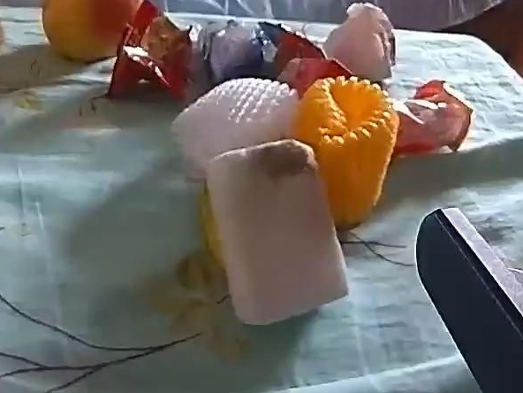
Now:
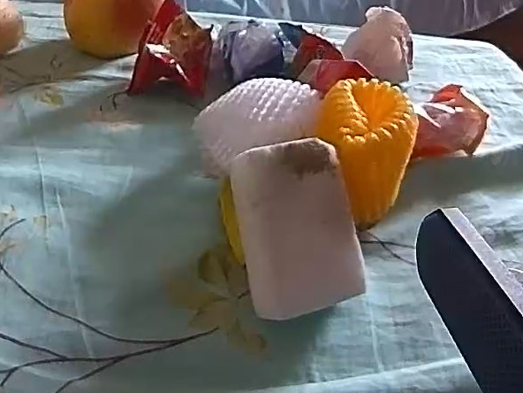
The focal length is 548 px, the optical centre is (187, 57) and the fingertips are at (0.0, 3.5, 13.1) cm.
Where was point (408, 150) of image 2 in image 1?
[389, 148]
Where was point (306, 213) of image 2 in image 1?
[285, 216]
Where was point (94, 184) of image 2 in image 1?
[73, 190]
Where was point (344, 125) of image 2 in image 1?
[322, 125]
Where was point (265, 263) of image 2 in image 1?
[244, 268]
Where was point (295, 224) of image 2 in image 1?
[274, 227]
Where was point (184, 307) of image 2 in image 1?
[164, 313]
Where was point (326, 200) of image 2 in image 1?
[305, 202]
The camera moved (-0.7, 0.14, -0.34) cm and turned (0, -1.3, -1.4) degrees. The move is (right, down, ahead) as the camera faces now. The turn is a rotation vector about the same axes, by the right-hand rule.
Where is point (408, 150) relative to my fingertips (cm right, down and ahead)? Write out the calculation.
Match in image 1: (389, 148)
Lens distortion: too large to triangulate
Depth by eye ≈ 26.9 cm
Right of the camera ≈ 11.6 cm
Down from the camera ≈ 4.9 cm
From the fingertips = (right, down, depth) − fingertips = (11.6, 4.9, 26.9) − (0.0, 3.5, 13.1) = (11.6, 1.4, 13.8) cm
Is that point where the fingertips would close? no
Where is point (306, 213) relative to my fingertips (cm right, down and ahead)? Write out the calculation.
Match in image 1: (285, 216)
Lens distortion: too large to triangulate
Depth by eye ≈ 23.3 cm
Right of the camera ≈ 5.3 cm
Down from the camera ≈ 7.0 cm
From the fingertips = (right, down, depth) − fingertips = (5.3, 7.0, 23.3) − (0.0, 3.5, 13.1) = (5.3, 3.5, 10.2) cm
Is that point where the fingertips would close? no
